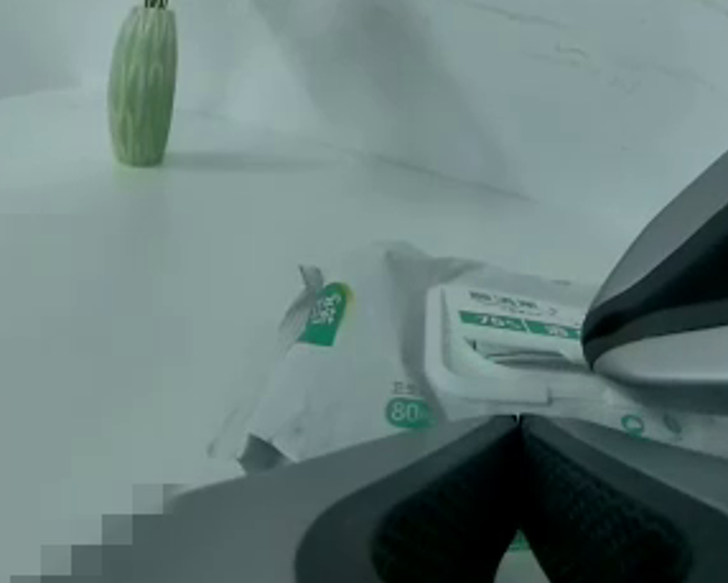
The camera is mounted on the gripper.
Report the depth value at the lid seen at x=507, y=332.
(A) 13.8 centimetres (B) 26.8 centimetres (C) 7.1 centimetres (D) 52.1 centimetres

A

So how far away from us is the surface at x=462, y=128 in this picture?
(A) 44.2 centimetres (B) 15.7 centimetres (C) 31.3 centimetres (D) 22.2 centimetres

A

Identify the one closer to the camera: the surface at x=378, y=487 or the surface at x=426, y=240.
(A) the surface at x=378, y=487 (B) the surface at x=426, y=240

A

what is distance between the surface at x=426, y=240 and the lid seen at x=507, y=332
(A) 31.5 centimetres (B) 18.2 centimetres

B

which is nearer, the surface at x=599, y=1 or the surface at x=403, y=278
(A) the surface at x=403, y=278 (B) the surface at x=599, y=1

A

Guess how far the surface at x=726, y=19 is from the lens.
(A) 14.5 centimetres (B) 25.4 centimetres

B

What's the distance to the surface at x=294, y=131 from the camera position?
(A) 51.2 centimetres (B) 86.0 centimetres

A

